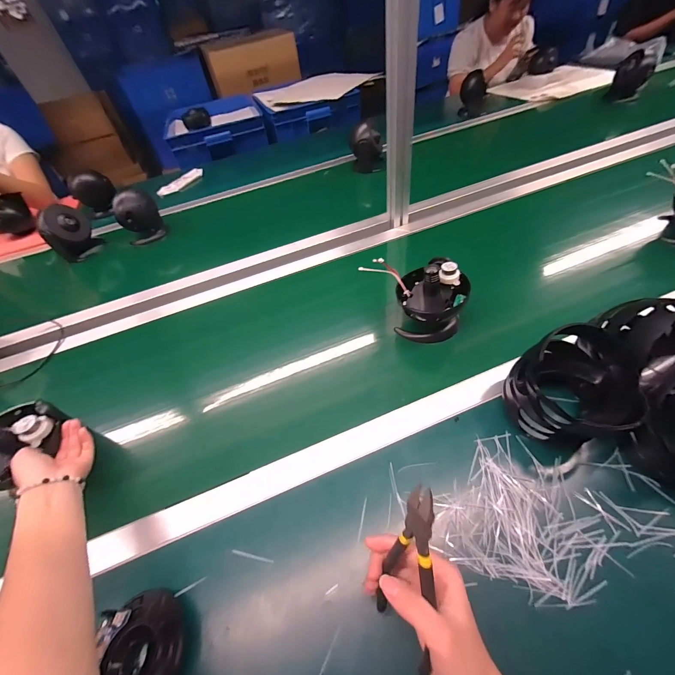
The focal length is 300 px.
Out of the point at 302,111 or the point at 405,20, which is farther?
the point at 302,111

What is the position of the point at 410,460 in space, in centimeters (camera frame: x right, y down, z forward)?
(9.7, 16.3, 40.3)

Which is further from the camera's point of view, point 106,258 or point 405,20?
point 106,258

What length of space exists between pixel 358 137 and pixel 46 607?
114.8cm

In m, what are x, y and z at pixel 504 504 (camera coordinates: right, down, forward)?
(0.194, 0.195, 0.354)

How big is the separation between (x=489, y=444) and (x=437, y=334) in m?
0.210

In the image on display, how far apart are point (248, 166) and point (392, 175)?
39.61 inches

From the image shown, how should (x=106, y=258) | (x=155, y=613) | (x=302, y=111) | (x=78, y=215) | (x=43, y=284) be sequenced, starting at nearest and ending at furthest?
1. (x=155, y=613)
2. (x=78, y=215)
3. (x=106, y=258)
4. (x=43, y=284)
5. (x=302, y=111)

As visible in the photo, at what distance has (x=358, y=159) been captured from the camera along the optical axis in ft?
3.291

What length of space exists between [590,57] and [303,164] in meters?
1.527

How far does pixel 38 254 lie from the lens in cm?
109.4

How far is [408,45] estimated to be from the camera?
20.77 inches

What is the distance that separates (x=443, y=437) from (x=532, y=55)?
6.211ft

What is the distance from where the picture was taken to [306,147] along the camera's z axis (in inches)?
56.20

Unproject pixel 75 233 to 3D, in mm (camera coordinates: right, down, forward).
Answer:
(-741, -293, 863)

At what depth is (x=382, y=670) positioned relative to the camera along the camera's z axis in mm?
296

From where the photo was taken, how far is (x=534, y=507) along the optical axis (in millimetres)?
350

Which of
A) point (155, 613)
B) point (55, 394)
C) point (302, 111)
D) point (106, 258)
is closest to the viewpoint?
point (155, 613)

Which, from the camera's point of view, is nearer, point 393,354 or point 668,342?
point 668,342

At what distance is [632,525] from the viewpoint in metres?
0.331

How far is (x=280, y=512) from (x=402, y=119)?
28.10 inches

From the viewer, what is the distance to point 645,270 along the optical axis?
0.696 metres

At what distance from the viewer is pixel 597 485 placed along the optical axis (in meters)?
0.359
